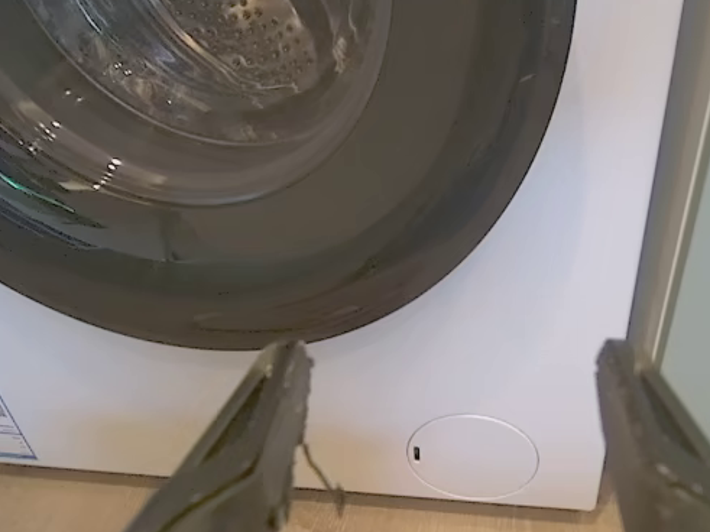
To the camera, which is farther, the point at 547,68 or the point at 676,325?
the point at 676,325

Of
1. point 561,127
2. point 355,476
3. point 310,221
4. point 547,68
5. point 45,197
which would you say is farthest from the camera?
point 355,476

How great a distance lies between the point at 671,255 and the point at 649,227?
0.03m

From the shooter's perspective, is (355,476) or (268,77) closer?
(268,77)

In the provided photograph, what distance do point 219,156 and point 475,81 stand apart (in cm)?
19.1

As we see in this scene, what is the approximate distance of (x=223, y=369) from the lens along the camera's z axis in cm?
59.1

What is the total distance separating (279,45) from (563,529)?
48.2cm

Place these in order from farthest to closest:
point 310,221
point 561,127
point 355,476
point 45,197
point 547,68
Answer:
1. point 355,476
2. point 45,197
3. point 310,221
4. point 561,127
5. point 547,68

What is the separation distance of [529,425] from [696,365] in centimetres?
13.9

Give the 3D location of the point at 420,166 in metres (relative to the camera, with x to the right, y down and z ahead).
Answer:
(0.038, -0.058, 0.416)

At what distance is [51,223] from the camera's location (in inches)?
20.23

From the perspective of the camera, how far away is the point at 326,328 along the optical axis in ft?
1.60

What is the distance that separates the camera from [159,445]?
673 millimetres

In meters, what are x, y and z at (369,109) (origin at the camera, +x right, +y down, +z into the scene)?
(0.008, -0.092, 0.419)

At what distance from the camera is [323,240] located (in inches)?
18.19

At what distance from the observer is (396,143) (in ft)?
1.37

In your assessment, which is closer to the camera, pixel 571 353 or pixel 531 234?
pixel 531 234

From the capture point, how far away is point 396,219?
0.44 m

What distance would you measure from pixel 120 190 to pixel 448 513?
404mm

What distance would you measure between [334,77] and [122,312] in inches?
8.98

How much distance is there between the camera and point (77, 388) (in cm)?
64.2

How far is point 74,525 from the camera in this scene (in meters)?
0.70

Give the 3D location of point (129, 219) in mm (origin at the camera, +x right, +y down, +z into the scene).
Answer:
(-153, -33, 508)
